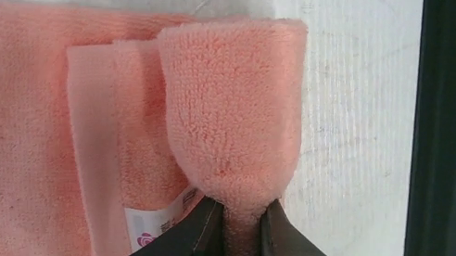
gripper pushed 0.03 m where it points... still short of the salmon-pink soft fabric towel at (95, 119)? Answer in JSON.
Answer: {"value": false}
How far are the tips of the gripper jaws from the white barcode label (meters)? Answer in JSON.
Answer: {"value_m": 0.039}
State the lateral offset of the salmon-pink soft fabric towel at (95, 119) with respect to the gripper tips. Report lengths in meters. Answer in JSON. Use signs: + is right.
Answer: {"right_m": -0.054}
